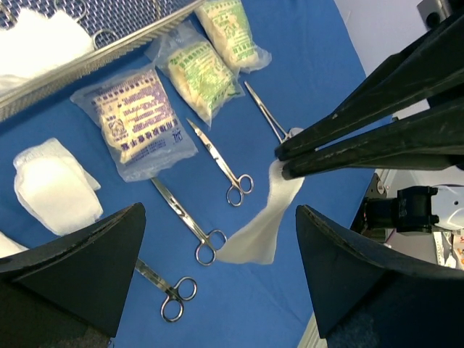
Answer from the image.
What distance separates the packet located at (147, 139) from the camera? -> 30.1 cm
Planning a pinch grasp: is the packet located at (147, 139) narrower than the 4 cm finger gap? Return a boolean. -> false
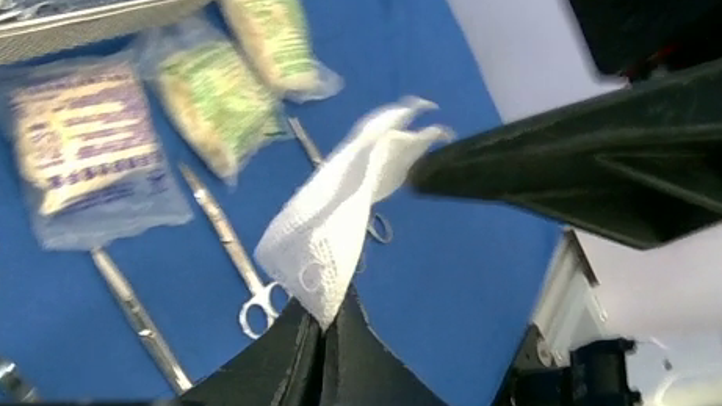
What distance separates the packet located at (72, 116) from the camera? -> 34.0 cm
